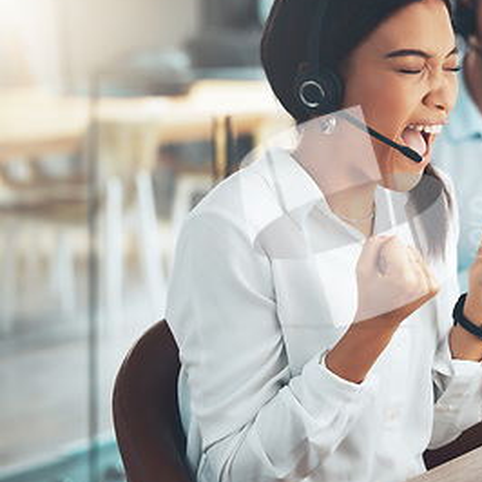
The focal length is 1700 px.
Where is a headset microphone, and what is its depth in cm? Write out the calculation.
Position in the image: (381, 136)
Opposite edges: (337, 111), (421, 160)
Size in pixels = √((421 - 337)² + (160 - 111)²) = 97 px
Real size ≈ 10.3 cm
Distance = focal length · real size / size in pixels = 1700 · 10.3 / 97 = 180.5 cm
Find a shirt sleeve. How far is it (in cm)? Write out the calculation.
Position in the image: (250, 365)
Opposite edges: (192, 216), (294, 481)
Size in pixels = √((294 - 192)² + (481 - 216)²) = 284 px
Real size ≈ 27.2 cm
Distance = focal length · real size / size in pixels = 1700 · 27.2 / 284 = 162.8 cm
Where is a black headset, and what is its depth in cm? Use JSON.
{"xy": [314, 75], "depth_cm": 172.8}
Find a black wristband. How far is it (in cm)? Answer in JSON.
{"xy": [475, 328], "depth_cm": 177.3}
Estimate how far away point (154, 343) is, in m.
1.714
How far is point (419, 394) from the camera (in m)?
1.793
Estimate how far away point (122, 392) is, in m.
1.670
